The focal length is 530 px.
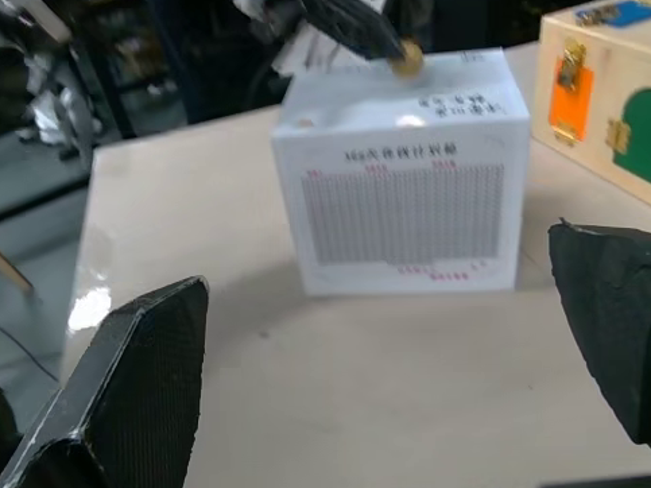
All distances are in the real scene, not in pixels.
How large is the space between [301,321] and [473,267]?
5.06 inches

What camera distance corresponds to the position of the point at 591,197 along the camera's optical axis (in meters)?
0.450

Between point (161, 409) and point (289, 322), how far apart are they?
316 mm

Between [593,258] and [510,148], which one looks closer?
[593,258]

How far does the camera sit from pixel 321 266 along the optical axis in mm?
394

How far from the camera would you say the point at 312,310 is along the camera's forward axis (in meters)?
0.399

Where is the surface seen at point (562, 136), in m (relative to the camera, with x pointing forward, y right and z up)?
(0.490, 0.218, 0.099)

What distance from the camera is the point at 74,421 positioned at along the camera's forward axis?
2.38 inches

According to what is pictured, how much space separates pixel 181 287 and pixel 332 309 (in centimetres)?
31.1

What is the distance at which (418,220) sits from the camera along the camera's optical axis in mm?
357

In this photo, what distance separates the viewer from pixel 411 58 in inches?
14.37

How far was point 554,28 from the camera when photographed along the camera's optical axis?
1.510 ft

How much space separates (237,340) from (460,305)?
163mm

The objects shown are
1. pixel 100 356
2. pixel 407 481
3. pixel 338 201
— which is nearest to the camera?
pixel 100 356

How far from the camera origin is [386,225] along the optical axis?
1.198 feet

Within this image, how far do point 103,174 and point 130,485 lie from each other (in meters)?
0.565

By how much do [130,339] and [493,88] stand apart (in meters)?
0.321

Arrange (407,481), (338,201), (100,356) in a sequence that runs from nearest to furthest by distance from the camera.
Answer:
1. (100,356)
2. (407,481)
3. (338,201)

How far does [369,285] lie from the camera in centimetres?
39.3

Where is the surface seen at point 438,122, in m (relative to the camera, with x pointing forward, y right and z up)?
(0.321, 0.068, 0.074)

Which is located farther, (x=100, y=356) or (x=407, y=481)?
(x=407, y=481)

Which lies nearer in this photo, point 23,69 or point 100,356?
point 100,356

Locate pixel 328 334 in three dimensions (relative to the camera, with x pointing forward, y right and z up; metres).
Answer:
(0.381, 0.002, -0.065)
